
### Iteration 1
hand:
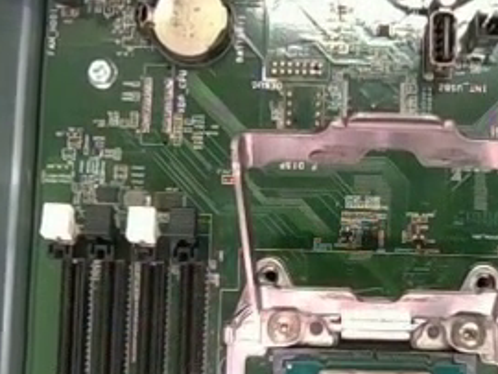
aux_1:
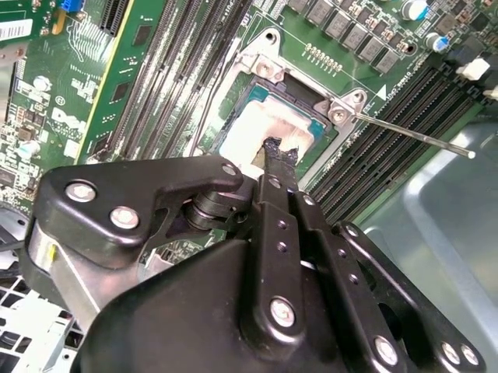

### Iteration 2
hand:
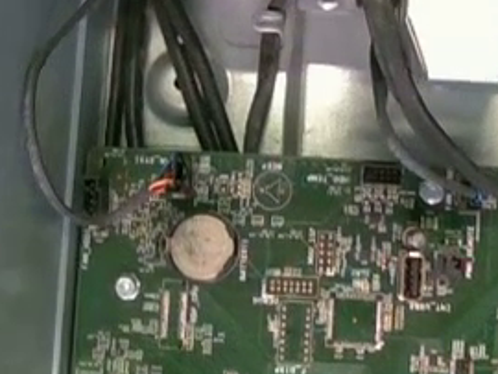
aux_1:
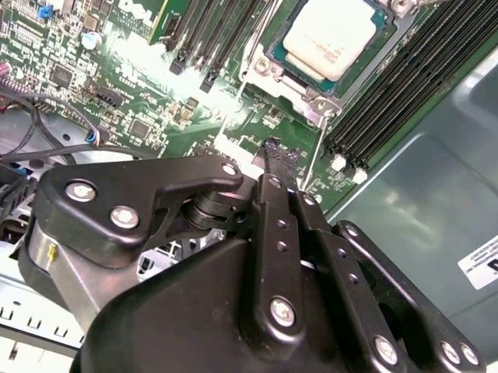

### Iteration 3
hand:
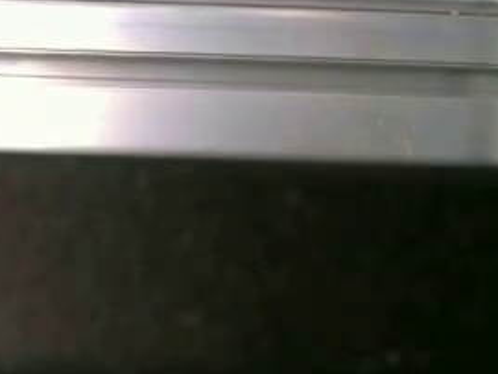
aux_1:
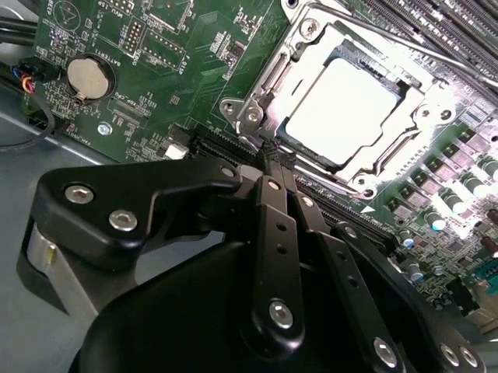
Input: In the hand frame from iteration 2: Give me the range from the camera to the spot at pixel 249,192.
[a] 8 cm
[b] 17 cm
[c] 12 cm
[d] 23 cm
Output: [d] 23 cm
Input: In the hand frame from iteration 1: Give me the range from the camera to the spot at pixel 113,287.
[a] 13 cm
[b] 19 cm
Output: [b] 19 cm
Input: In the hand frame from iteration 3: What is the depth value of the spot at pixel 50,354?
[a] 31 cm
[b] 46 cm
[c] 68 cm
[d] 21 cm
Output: [d] 21 cm
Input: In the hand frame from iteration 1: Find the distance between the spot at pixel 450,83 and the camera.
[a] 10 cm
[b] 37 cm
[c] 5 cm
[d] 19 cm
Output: [d] 19 cm
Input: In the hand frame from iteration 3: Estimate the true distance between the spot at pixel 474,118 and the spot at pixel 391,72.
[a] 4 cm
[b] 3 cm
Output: [b] 3 cm
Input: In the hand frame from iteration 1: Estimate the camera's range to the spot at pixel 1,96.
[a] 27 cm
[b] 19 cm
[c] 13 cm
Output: [b] 19 cm
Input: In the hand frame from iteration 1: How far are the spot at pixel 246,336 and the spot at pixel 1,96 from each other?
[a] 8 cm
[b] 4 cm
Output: [a] 8 cm
